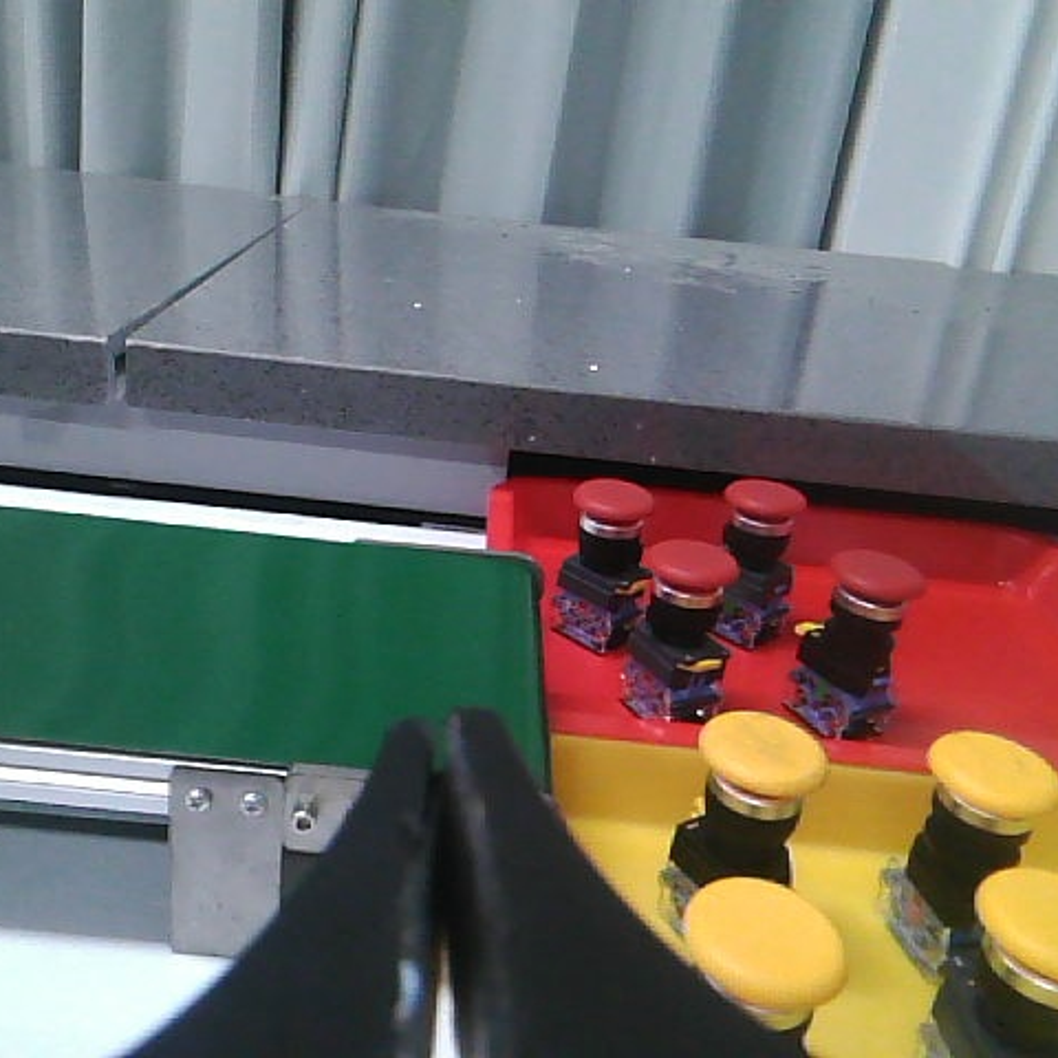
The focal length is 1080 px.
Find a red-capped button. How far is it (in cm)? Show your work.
Position in the image: (611, 501)
Edges: (574, 501), (653, 501)
Apparent size = 653 - 574 = 79 px
True size ≈ 3.6 cm
Depth = focal length × true size / apparent size = 1080 × 3.6 / 79 = 49.2 cm
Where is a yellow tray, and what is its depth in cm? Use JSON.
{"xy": [622, 792], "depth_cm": 40.4}
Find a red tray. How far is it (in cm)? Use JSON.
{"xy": [1023, 649], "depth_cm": 55.6}
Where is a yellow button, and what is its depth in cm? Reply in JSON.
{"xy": [763, 754], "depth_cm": 32.4}
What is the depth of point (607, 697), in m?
0.48
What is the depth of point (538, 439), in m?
0.60
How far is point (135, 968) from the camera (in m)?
0.33
